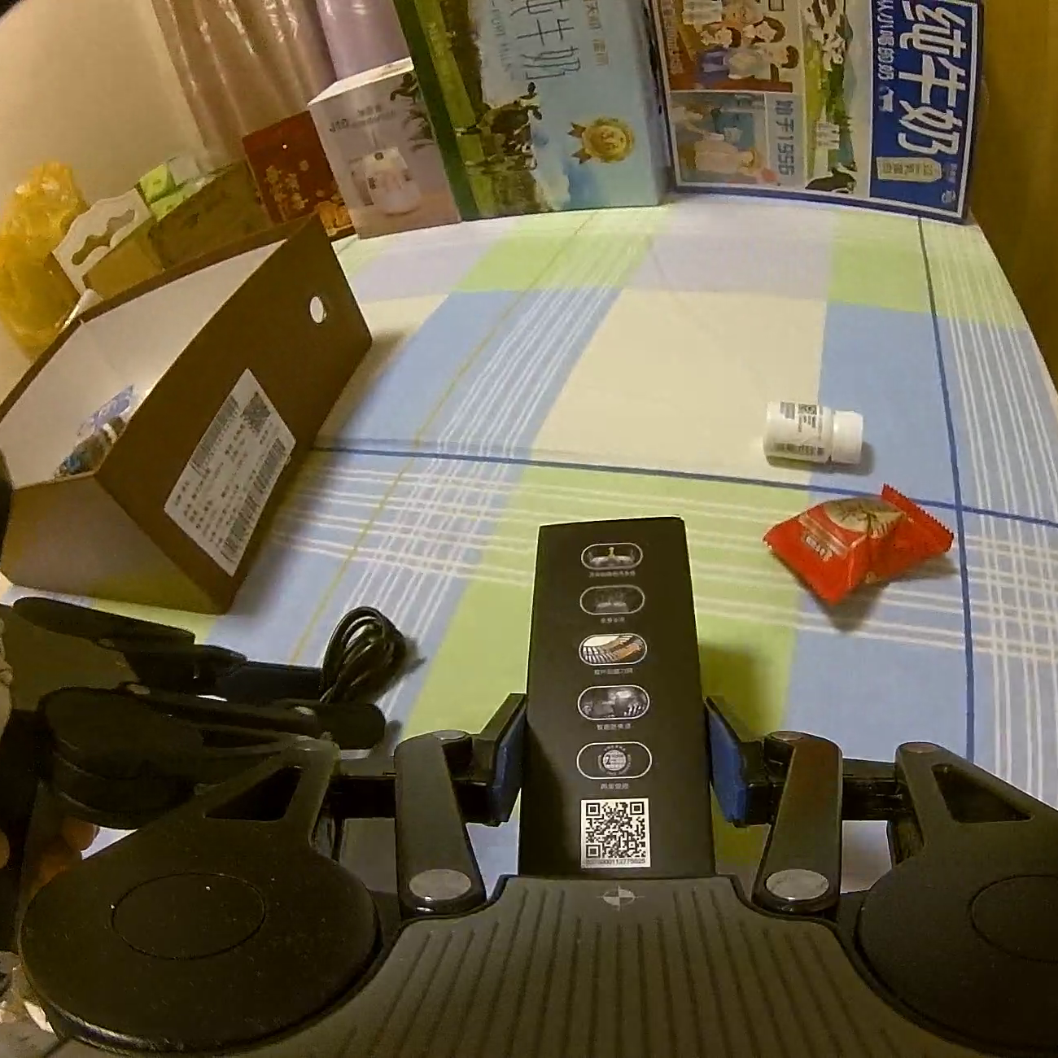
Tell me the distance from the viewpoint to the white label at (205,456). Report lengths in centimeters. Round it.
26 centimeters, roughly.
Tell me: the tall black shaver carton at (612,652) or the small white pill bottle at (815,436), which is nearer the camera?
Pretty sure it's the tall black shaver carton.
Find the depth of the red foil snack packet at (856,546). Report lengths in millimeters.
Close to 225 millimeters.
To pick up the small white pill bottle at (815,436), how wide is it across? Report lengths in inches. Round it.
1 inch, roughly.
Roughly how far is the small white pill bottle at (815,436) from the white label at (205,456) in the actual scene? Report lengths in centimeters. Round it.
It's about 31 centimeters.
